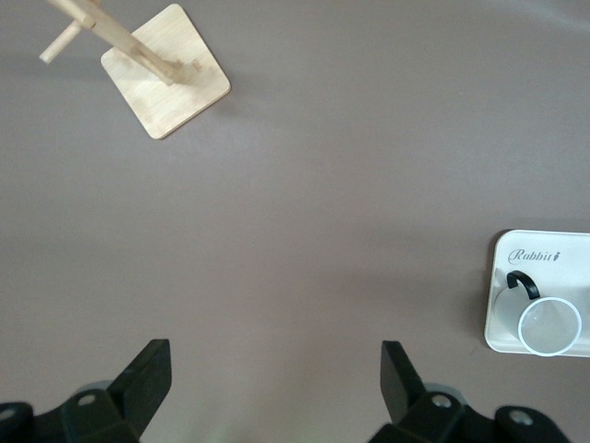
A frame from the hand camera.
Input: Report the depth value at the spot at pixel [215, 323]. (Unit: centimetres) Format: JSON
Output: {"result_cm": 64.6}
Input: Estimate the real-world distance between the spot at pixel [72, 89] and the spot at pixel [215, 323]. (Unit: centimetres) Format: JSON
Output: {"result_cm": 47.1}
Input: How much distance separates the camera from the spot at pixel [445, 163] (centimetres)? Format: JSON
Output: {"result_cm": 60.1}
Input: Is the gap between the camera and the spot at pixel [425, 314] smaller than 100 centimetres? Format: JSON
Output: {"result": true}
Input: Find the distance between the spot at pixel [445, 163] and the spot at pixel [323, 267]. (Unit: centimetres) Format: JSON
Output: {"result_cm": 27.3}
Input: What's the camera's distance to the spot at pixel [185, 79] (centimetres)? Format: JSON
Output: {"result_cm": 58.6}
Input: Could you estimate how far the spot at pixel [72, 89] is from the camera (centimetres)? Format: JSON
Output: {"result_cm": 60.0}
